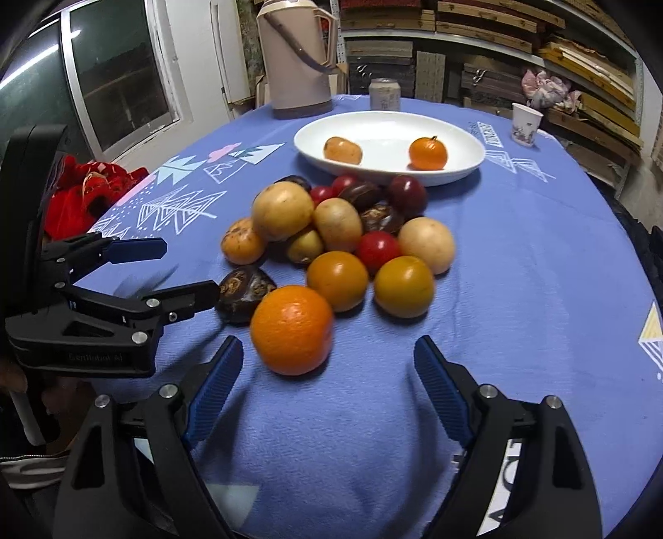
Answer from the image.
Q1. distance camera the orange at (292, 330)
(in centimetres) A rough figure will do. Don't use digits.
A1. twelve centimetres

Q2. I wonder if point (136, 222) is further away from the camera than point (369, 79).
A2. no

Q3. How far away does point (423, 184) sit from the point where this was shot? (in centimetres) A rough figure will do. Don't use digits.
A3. twenty-three centimetres

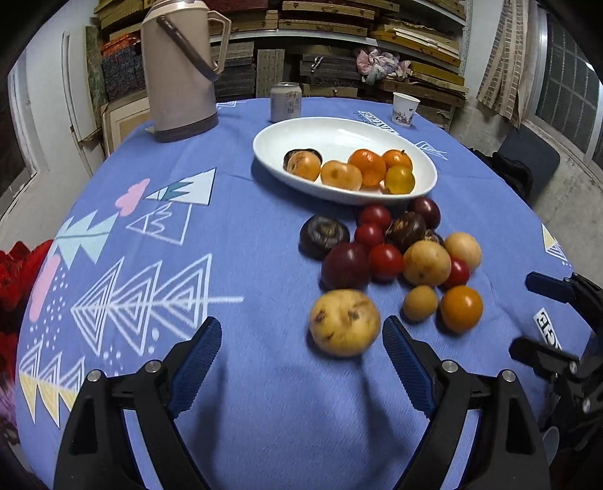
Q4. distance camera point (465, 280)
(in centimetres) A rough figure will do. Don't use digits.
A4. seventeen centimetres

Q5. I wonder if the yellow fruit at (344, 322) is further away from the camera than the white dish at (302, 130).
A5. no

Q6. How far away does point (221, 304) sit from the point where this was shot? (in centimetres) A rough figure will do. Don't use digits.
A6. seventeen centimetres

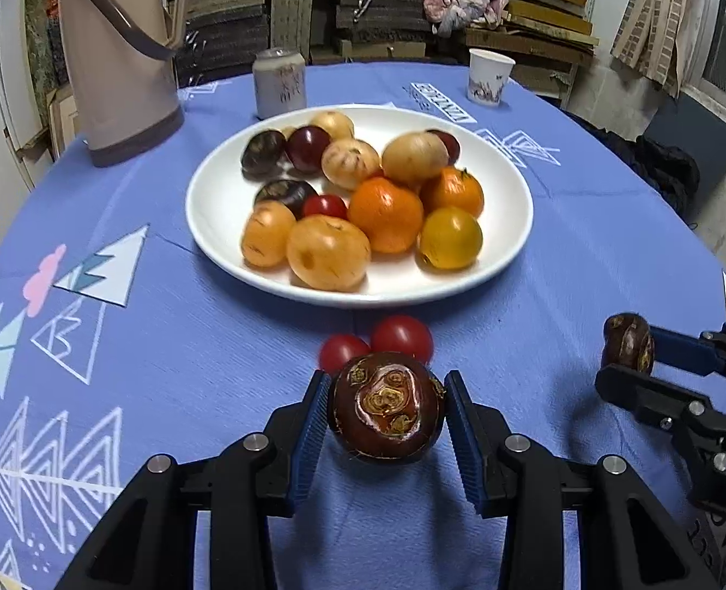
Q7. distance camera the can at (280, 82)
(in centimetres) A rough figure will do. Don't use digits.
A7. thirty-three centimetres

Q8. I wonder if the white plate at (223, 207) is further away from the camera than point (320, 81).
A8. no

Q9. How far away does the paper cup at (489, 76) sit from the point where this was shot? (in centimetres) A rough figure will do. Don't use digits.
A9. forty centimetres

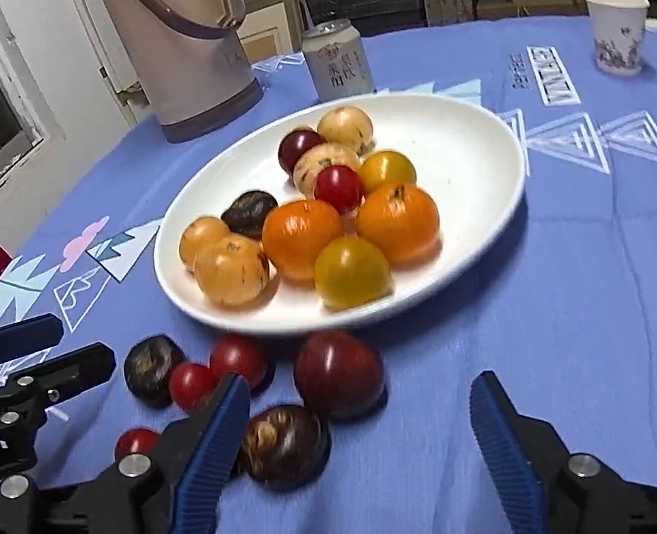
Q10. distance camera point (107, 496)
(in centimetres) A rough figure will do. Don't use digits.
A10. six centimetres

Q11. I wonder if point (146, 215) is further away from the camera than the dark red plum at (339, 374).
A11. yes

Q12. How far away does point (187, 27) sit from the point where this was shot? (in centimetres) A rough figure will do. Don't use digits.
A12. forty-four centimetres

